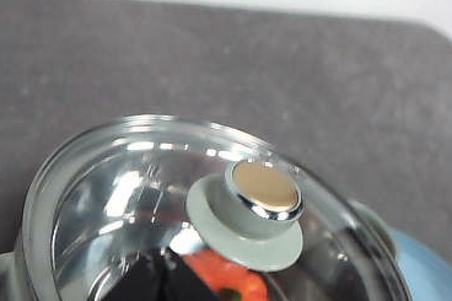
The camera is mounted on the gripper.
Query: How deep is the lid at pixel (163,202) relative to the fingertips, in the gripper's pointing direction?
(1) 26 cm
(2) 40 cm
(3) 62 cm
Result: (1) 26 cm
Query: can u tell if the orange-red pumpkin at pixel (240,290) is left or right of gripper
(1) right
(2) left
Result: (1) right
Query: Give the along-axis distance from the fingertip plane to the orange-red pumpkin at pixel (240,290).
(1) 8 cm
(2) 17 cm
Result: (2) 17 cm
